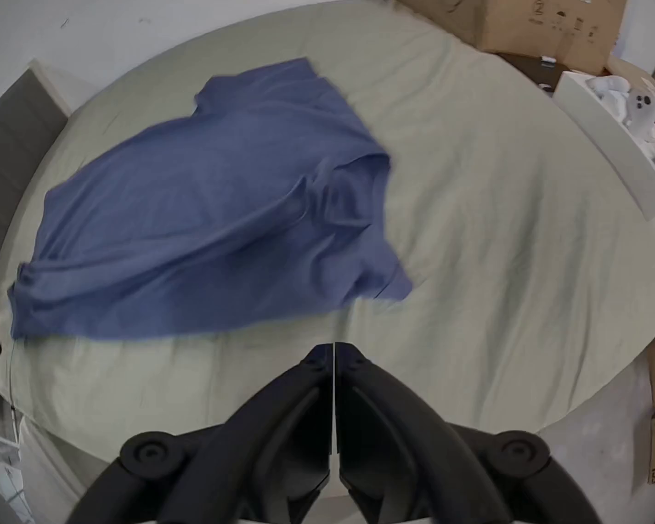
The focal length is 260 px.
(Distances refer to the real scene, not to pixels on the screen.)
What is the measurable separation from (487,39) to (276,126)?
0.509 metres

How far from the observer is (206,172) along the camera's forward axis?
29.0 centimetres

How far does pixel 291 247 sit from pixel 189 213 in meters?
0.138

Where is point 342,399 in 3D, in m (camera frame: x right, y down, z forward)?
(0.005, 0.050, 0.087)

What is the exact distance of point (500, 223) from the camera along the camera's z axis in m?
0.216

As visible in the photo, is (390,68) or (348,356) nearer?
(348,356)

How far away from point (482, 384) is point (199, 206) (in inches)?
12.84

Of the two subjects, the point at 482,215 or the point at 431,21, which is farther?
the point at 431,21

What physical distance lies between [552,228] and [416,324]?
18.5 centimetres

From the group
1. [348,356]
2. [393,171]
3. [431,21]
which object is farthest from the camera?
[431,21]

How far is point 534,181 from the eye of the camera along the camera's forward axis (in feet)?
0.752

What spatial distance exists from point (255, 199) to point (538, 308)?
294mm

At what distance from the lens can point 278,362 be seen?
19.7cm

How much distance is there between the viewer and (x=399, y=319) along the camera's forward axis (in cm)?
19.8

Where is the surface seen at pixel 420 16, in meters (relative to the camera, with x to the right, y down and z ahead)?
(0.260, -0.675, 0.473)

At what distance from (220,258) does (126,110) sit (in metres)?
0.581

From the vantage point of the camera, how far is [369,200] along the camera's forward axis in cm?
24.0

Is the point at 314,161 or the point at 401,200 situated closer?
the point at 401,200

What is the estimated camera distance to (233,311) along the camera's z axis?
21.2cm

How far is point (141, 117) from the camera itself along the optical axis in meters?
0.401

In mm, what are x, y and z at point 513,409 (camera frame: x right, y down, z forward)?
(147, 123, 154)

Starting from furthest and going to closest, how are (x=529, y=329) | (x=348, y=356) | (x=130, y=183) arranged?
1. (x=130, y=183)
2. (x=529, y=329)
3. (x=348, y=356)

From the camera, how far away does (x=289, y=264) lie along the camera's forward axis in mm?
221
